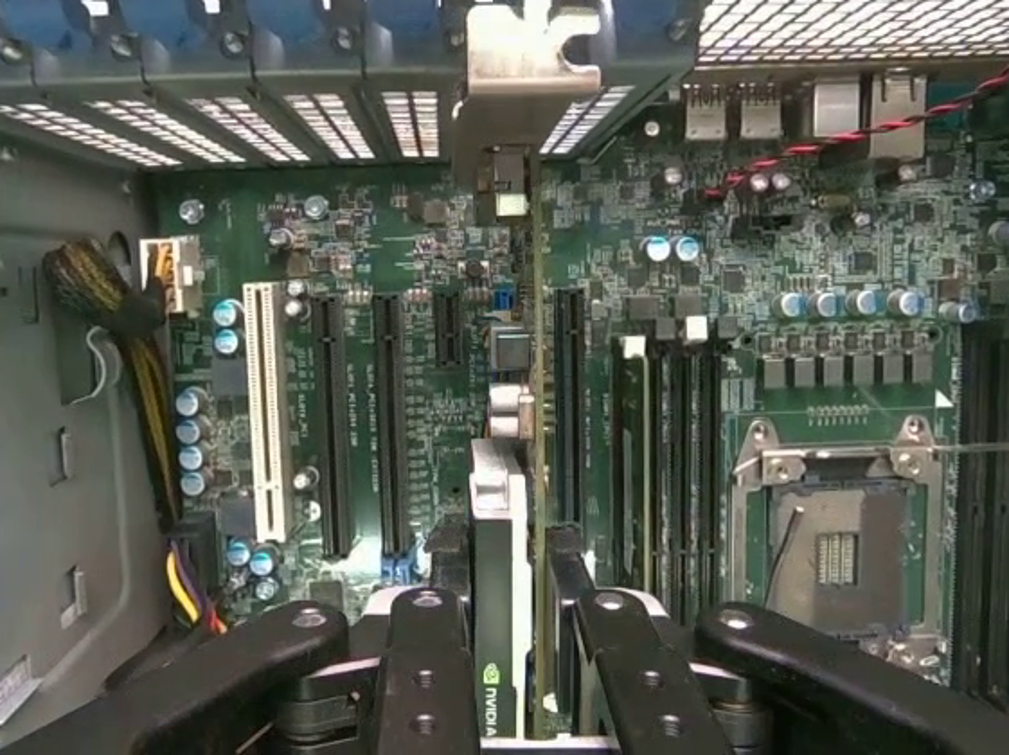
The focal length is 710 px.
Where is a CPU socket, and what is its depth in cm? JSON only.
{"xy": [833, 549], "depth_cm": 25.2}
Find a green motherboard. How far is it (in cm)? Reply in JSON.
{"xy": [430, 250], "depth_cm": 24.1}
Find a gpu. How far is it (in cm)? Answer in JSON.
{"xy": [500, 511], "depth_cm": 13.6}
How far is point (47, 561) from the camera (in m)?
0.178
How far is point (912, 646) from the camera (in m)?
0.253
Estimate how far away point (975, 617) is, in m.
0.255
